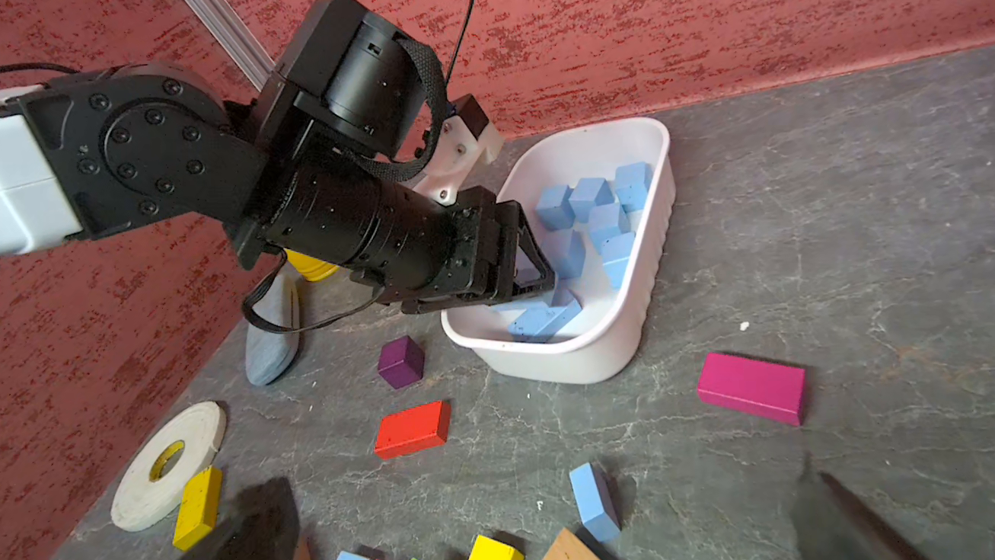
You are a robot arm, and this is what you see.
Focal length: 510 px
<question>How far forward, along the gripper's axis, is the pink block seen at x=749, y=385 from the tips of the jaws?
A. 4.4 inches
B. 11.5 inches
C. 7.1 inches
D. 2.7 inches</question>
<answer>C.</answer>
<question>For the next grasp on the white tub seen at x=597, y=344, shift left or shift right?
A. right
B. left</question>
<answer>A.</answer>
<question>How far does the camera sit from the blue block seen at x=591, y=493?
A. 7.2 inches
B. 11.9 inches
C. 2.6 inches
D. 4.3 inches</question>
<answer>B.</answer>
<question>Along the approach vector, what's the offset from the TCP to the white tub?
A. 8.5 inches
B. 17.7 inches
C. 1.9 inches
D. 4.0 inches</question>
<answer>A.</answer>
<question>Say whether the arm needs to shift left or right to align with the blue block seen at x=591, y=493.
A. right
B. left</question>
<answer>A.</answer>
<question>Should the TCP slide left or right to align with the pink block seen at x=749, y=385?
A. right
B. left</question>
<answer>A.</answer>
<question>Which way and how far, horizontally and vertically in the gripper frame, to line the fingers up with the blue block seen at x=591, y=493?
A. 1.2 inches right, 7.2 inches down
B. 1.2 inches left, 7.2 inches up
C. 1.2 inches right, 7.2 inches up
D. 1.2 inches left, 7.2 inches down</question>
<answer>A.</answer>
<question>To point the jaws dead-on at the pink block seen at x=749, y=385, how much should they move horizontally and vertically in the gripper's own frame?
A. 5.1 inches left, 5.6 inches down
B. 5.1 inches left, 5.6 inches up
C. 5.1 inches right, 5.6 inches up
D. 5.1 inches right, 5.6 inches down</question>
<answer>D.</answer>
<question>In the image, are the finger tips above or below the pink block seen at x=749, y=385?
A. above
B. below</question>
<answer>B.</answer>
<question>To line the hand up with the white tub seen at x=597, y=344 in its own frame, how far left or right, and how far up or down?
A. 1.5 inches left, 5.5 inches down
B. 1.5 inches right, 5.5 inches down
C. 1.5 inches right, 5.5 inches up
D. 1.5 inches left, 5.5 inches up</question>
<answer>B.</answer>
